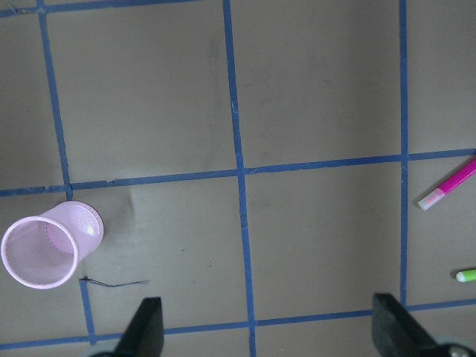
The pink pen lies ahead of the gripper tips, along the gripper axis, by 0.34 m.
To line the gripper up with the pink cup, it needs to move 0.29 m left.
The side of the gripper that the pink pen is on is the right.
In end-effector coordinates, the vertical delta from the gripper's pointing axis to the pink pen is 0.01 m up.
